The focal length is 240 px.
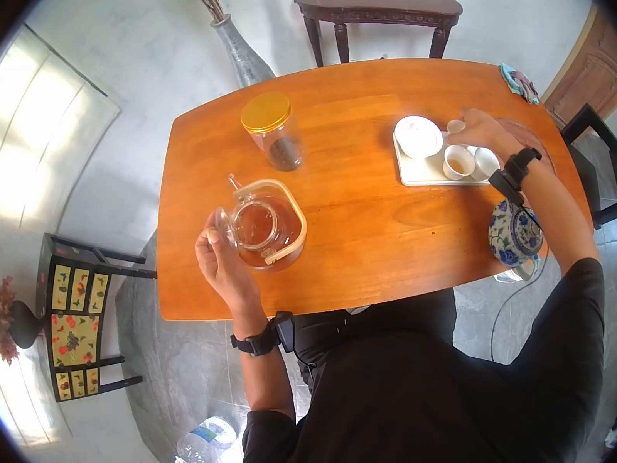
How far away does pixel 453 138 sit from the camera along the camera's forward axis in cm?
34.5

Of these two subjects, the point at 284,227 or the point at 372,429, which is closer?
the point at 372,429

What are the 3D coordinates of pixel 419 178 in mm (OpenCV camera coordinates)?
(210, -102, 407)

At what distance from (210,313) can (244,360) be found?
16.7 cm

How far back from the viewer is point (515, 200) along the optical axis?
0.265m

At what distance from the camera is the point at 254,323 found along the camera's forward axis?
1.069 feet

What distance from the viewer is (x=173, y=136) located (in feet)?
1.910

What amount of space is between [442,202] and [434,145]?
109mm

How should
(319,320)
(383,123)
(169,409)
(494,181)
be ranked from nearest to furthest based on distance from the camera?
(494,181), (383,123), (319,320), (169,409)

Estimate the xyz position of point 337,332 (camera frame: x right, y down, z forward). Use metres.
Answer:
(0.070, 0.247, 0.541)

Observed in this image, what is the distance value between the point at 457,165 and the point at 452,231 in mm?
129

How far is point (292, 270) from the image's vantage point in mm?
427

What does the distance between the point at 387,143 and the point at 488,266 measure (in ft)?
1.052

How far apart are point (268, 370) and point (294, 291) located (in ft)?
0.495

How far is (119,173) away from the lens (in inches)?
37.89

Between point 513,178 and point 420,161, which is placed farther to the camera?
point 420,161

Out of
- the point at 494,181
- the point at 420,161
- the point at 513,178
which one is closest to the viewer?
the point at 513,178

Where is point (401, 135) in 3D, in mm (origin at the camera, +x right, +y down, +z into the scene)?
(167, -176, 383)

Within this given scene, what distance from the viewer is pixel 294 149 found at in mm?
471

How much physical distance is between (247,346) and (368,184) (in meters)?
0.353

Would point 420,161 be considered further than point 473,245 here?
Yes

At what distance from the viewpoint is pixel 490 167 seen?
0.357m

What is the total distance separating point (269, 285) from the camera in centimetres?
42.9
